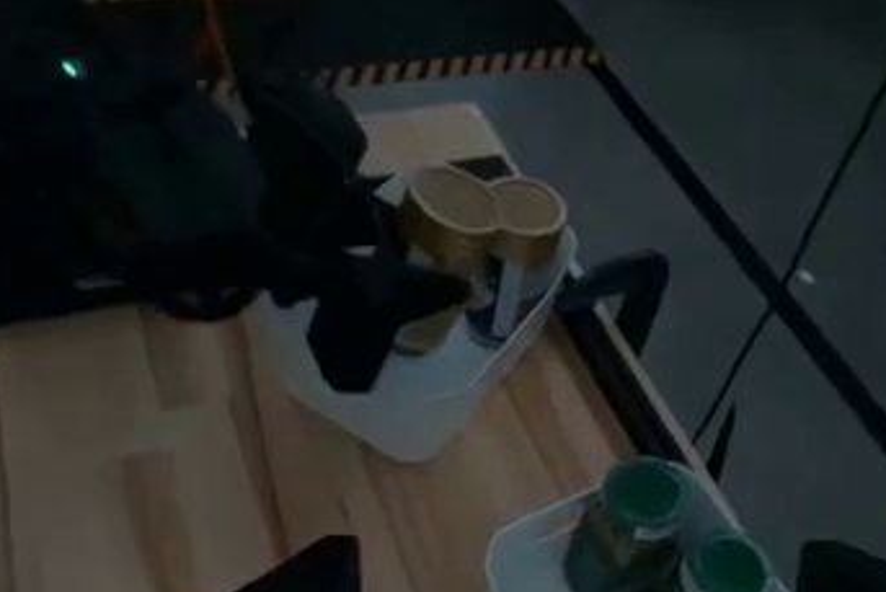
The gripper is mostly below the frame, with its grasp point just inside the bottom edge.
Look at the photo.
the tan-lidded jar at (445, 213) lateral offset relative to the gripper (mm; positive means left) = 47
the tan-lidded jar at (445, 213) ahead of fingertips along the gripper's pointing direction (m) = 0.38
